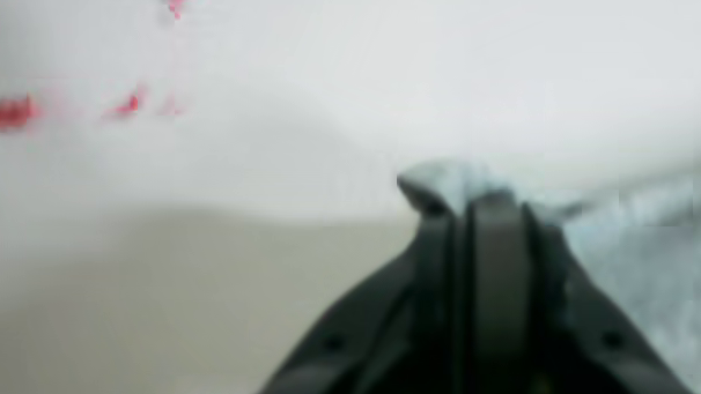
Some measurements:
Would you say pixel (x=676, y=28) lies more than 10 inches from where the camera is? nope
i need the depth for pixel (x=182, y=22)
I need it in inches. 8.5 inches
Find the distance between pixel (x=85, y=32) and the camera. I need it in inches. 9.0 inches
Say the depth of pixel (x=186, y=112). I need it in inches. 8.2 inches
Report the depth value at pixel (x=26, y=56). I need it in inches. 9.2 inches
